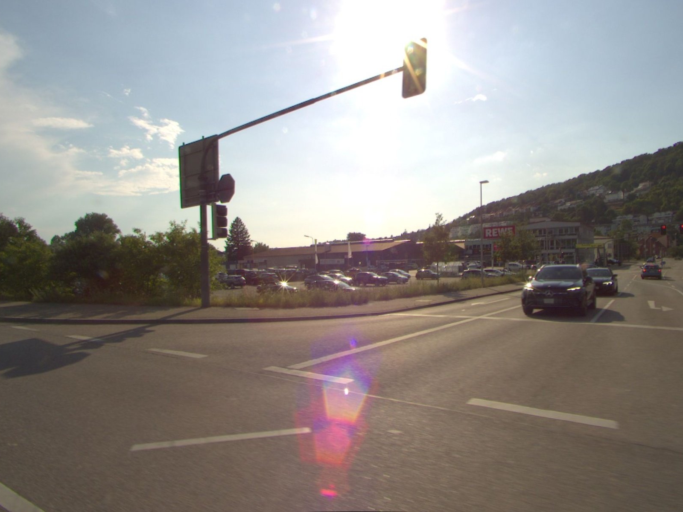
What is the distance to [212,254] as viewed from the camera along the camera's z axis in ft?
54.8

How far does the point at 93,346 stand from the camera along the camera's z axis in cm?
811

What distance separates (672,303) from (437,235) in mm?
14555

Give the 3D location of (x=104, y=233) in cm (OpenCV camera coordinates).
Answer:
(-927, -86, 1679)

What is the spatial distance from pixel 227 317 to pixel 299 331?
2989 mm

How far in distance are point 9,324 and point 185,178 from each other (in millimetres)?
6855

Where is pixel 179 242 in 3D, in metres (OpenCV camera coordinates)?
(-6.43, -0.52, 16.94)

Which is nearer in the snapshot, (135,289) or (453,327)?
(453,327)

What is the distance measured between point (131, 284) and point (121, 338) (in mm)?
9121

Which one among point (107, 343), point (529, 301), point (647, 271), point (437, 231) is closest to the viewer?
point (107, 343)

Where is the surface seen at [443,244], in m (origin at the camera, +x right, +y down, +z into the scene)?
(7.00, -0.73, 28.51)

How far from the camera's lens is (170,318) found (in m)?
11.7

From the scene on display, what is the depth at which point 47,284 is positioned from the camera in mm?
19267

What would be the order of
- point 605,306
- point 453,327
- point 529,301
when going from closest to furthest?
1. point 453,327
2. point 529,301
3. point 605,306

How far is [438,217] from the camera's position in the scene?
29.3 m

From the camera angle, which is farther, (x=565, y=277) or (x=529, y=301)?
(x=565, y=277)

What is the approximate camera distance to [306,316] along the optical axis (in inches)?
510

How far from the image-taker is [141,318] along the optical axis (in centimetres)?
1166

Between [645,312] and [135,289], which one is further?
[135,289]

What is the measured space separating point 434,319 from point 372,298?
842 cm

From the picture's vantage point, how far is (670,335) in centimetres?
933

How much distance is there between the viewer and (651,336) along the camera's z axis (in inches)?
360

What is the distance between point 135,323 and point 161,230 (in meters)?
7.11
